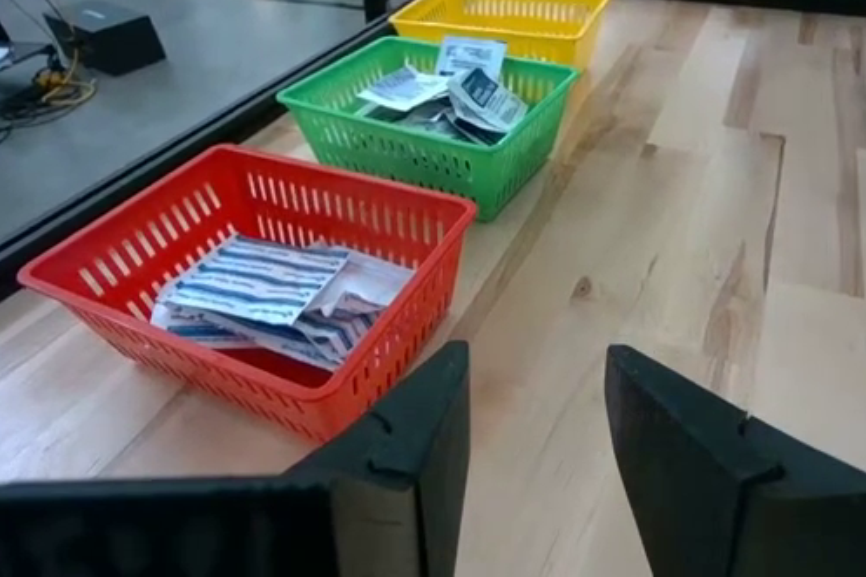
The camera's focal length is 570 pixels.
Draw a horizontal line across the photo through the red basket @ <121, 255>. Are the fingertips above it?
No.
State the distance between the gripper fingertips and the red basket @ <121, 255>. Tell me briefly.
About 22.8cm.
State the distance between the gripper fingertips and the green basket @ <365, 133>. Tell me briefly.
About 24.5cm.
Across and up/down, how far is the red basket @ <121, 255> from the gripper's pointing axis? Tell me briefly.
It's 17.7cm left and 2.5cm down.
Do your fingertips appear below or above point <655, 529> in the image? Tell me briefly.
The fingertips appear above point <655, 529> in the image.
